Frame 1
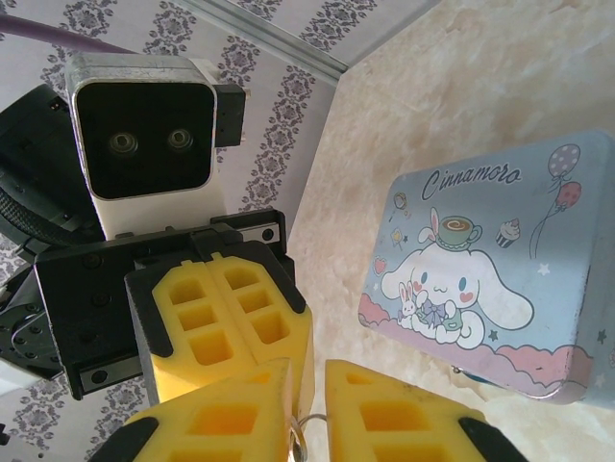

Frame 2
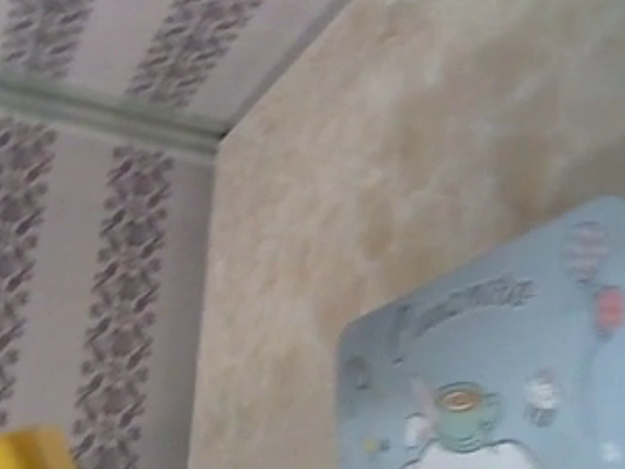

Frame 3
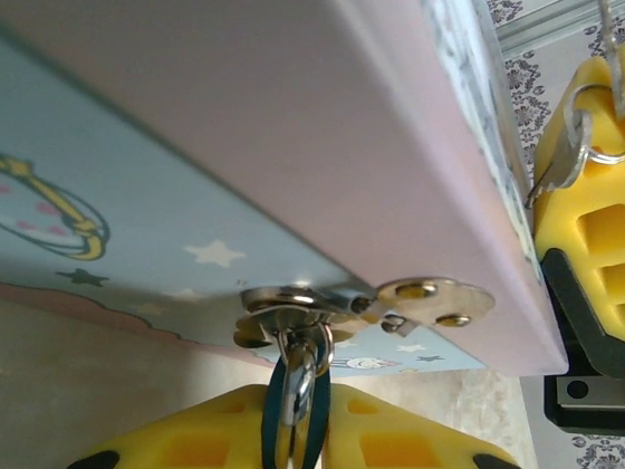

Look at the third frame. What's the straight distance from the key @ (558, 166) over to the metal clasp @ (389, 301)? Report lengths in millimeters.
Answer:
47
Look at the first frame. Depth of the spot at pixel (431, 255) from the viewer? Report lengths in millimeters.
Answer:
253
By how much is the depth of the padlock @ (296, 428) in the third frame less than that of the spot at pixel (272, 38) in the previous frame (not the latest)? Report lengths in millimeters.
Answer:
684
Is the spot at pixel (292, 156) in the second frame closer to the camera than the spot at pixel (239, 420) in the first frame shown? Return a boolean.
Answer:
false
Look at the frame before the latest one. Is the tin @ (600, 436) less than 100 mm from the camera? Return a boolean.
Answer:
false
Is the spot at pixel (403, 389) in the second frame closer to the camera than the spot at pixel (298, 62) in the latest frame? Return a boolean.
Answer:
false
